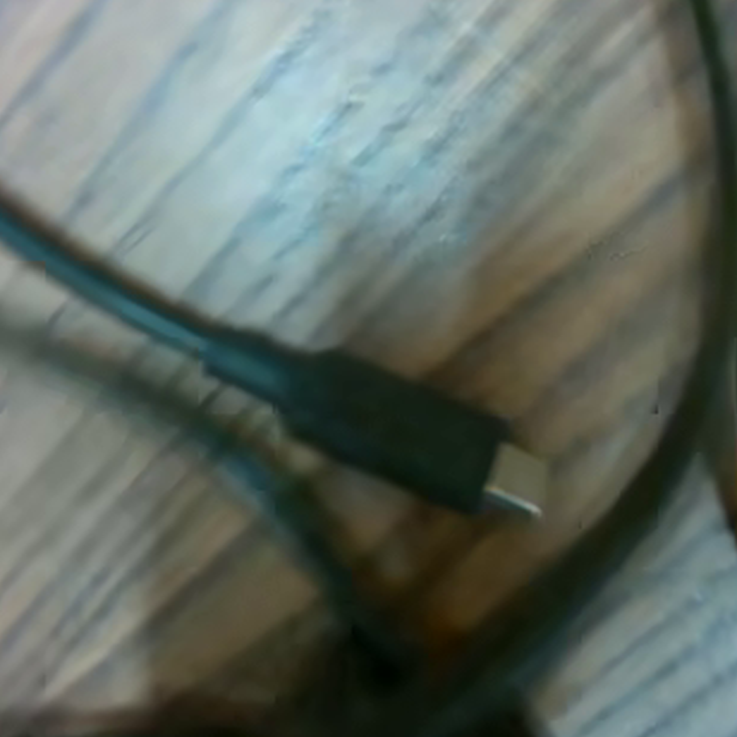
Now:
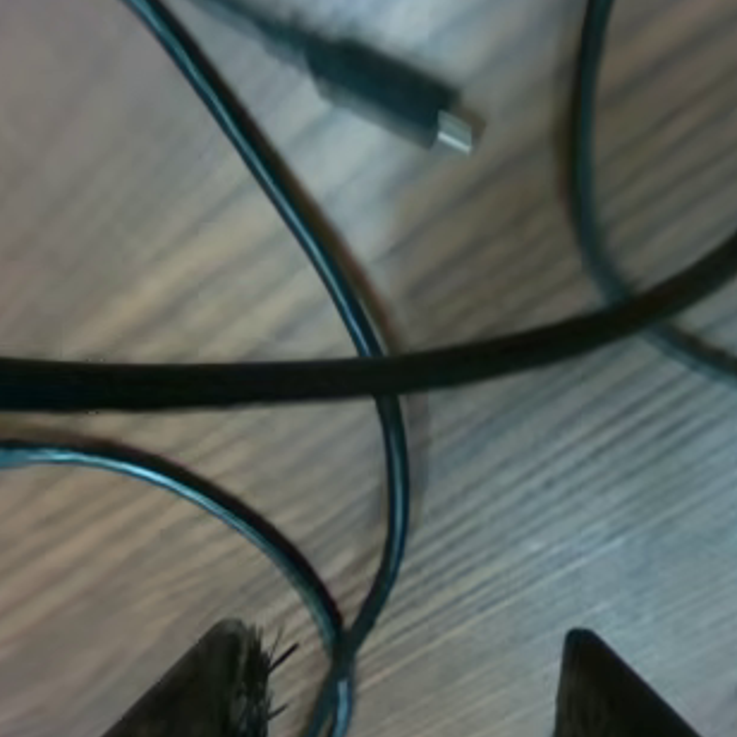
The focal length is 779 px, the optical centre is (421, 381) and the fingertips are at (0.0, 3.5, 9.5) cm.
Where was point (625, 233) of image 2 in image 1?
out of view
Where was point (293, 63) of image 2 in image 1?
[256, 390]
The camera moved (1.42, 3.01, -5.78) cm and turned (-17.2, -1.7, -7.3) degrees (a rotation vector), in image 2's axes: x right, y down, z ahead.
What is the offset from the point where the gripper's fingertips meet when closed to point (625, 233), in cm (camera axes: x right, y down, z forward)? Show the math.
Match in image 1: out of view, so can't triangulate
Depth by eye ≈ 15.2 cm
Right of the camera = (x − centre x) × depth ÷ focal length = (625 − 421) × 15.2 ÷ 779 = 4.0 cm
Down from the camera = (y − centre y) × depth ÷ focal length = (233 − 381) × 15.2 ÷ 779 = -2.9 cm
From the fingertips = (right, down, depth) − fingertips = (4.0, -2.9, 15.2) − (0.0, 3.5, 9.5) = (4.0, -6.4, 5.7) cm
Between the fingers? no
